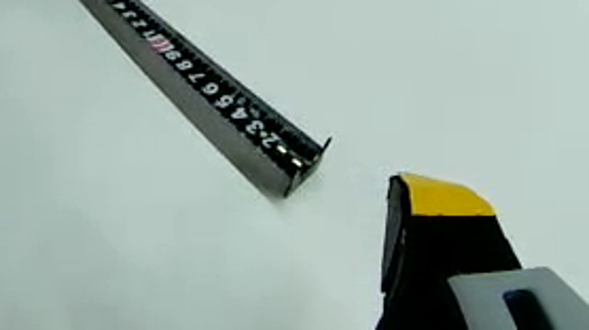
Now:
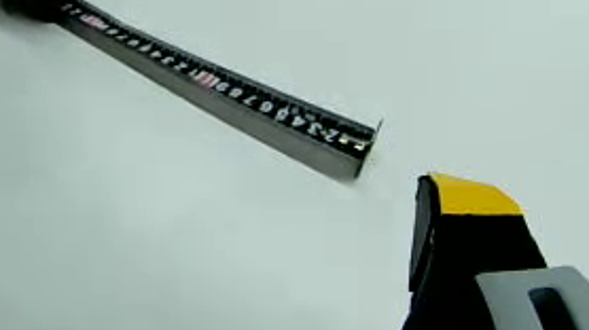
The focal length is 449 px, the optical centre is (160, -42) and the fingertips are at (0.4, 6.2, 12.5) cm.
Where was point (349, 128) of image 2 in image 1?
[293, 138]
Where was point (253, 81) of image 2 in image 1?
[206, 57]
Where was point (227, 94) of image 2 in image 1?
[175, 64]
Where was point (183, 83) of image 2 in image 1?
[137, 42]
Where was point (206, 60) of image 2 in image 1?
[167, 23]
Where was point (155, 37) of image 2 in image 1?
out of view
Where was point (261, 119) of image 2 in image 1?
[201, 101]
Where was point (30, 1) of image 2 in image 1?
out of view
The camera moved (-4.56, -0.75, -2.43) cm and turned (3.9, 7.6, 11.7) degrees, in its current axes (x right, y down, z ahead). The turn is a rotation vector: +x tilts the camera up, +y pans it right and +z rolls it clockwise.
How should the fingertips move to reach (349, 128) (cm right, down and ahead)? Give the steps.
In image 1: (293, 138)
Lens distortion: too large to triangulate
Estimated depth ~ 20.1 cm
Right of the camera ~ 9.5 cm
Down from the camera ~ 8.6 cm
From the fingertips = (right, down, depth) - fingertips = (9.5, 8.6, 20.1) - (0.4, 6.2, 12.5) = (9.1, 2.4, 7.6) cm
Between the fingers? no
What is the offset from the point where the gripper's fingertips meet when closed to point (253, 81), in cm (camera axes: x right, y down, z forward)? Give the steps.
In image 1: (206, 57)
Lens distortion: small
With the camera's turn undone = (206, 57) rotated by (-3.9, -7.6, -11.7) degrees = (169, 83)
Shift in x = 169 - 253 = -84 px
Pixels from centre = 169 - 160 = 9 px
Depth = (focal length * move right - pixels from centre * move ahead) / shift = (449 * (-4.56) - 9 * (-2.43)) / (-84) = (-2047.44 - (-21.87)) / (-84) = -2025.57 / (-84) = 24.1 cm
Right of the camera ~ 5.2 cm
Down from the camera ~ 6.9 cm
From the fingertips = (right, down, depth) - fingertips = (5.2, 6.9, 24.1) - (0.4, 6.2, 12.5) = (4.8, 0.7, 11.6) cm
Between the fingers? no
